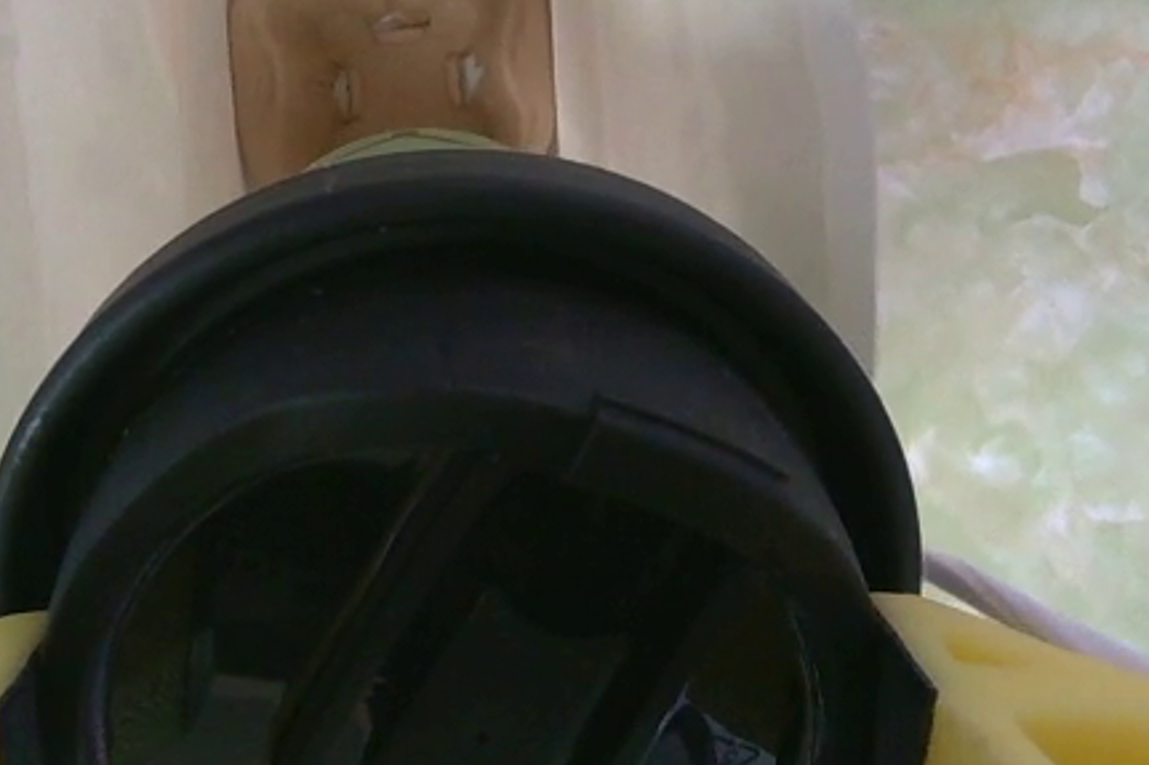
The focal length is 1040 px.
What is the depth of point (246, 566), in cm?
8.1
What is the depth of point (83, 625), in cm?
7.8
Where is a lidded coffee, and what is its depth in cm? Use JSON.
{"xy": [449, 526], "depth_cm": 7.9}
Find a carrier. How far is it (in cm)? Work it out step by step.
Location: (395, 46)
Edge pixels: (231, 59), (548, 16)
Apparent span = √((548 - 231)² + (59 - 16)²) = 320 px
Actual span ≈ 10.2 cm
Depth = focal length × actual span / apparent span = 1040 × 10.2 / 320 = 33.1 cm
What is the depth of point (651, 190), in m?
0.092
